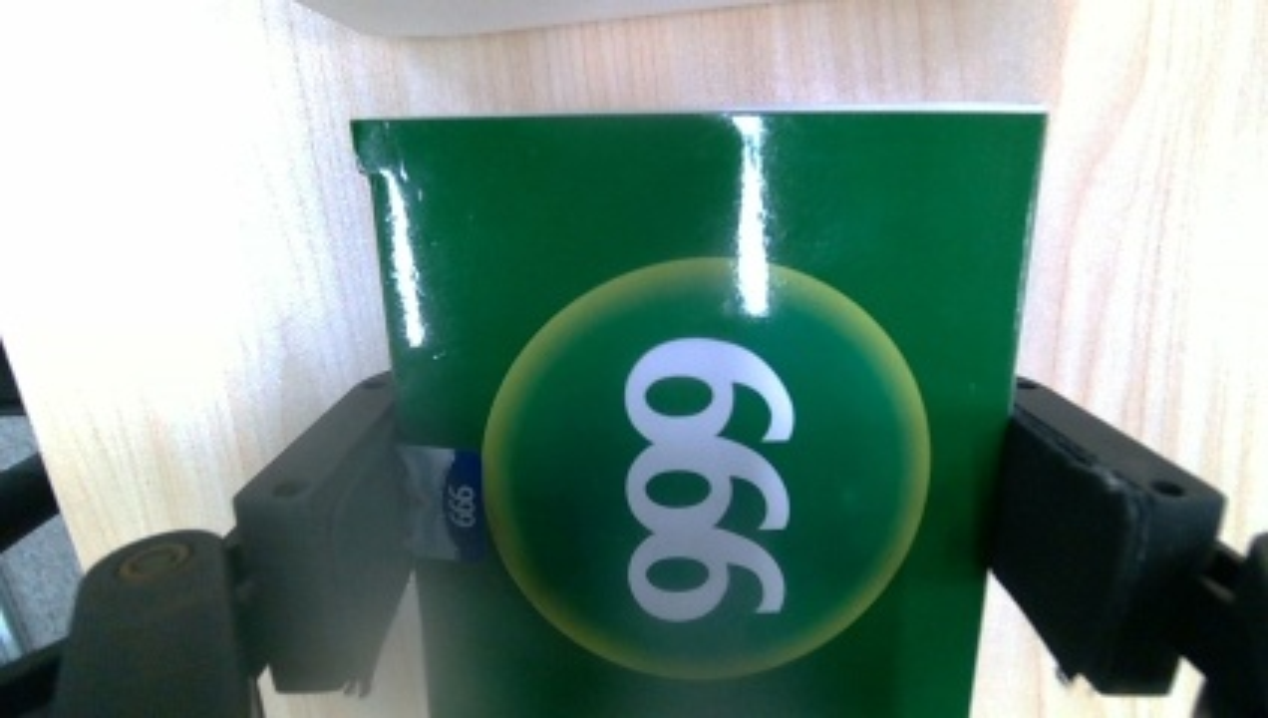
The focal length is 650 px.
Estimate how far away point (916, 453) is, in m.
0.077
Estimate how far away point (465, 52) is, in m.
0.138
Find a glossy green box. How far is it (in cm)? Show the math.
Location: (704, 300)
Edges: (401, 416), (1005, 412)
Size in the image = √((1005 - 401)² + (416 - 412)²) = 604 px
Real size ≈ 7.2 cm
Depth = focal length · real size / size in the image = 650 · 7.2 / 604 = 7.7 cm
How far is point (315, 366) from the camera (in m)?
0.157
